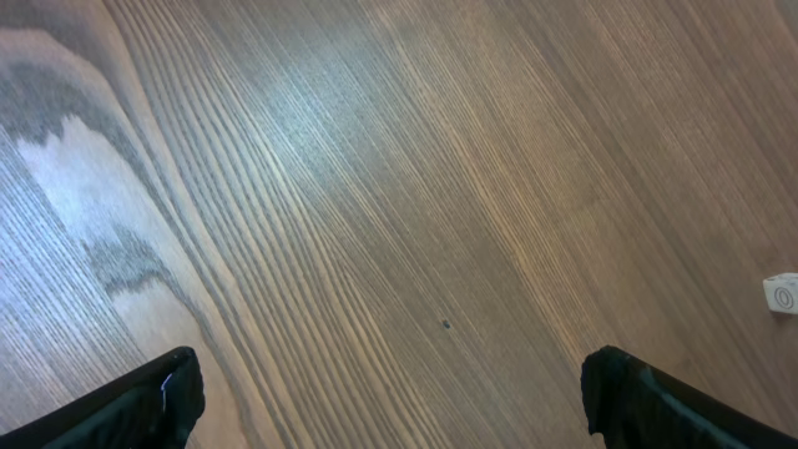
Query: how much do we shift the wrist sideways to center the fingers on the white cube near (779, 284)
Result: Right: 34.6 cm
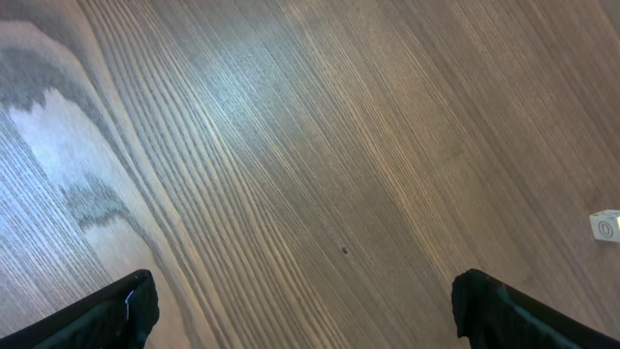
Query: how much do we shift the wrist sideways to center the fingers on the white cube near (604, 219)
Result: Right: 34.4 cm
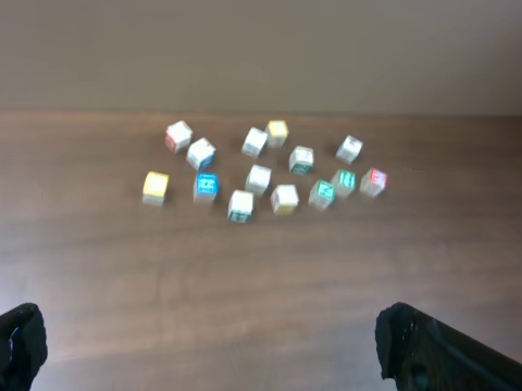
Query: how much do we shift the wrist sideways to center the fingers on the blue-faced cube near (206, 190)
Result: Left: 1.6 cm
